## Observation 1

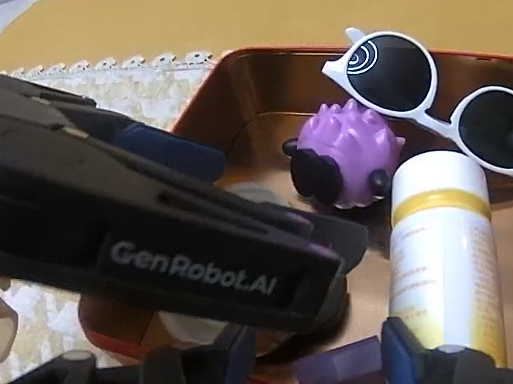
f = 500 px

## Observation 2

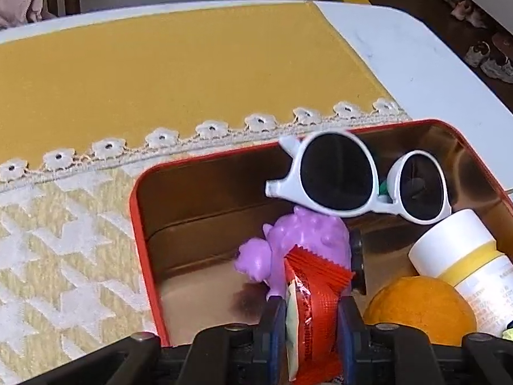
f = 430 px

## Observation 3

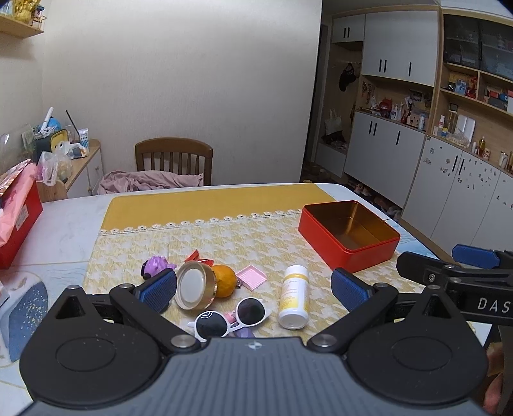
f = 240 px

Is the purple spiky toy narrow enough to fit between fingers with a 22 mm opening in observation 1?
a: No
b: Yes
a
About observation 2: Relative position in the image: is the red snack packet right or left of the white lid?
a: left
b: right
a
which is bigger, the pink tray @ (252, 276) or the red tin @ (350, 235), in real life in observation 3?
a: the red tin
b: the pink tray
a
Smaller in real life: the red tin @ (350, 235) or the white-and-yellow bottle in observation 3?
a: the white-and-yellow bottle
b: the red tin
a
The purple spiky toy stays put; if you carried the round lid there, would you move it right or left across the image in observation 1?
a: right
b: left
b
